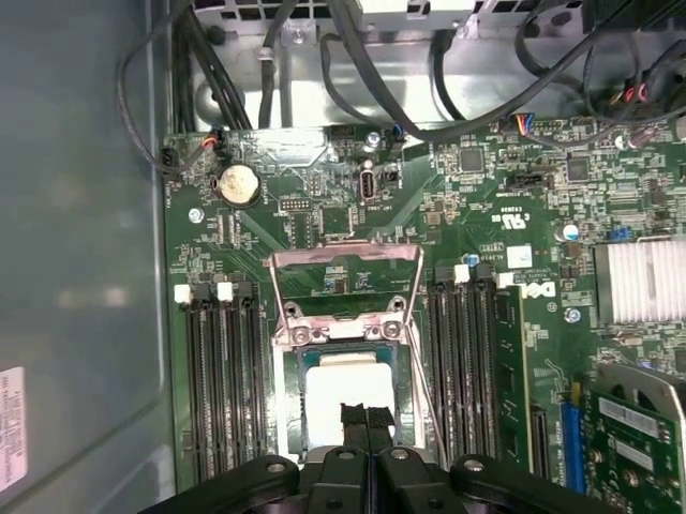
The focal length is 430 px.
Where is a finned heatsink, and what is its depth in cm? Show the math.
Location: (641, 275)
Edge pixels: (640, 242), (643, 322)
Span in the image = sqrt((643 - 640)**2 + (322 - 242)**2) = 80 px
Real span ~ 4.2 cm
Depth = focal length * real span / span in the image = 430 * 4.2 / 80 = 22.6 cm
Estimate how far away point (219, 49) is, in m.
0.244
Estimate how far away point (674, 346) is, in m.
0.228
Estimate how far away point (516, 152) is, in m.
0.229
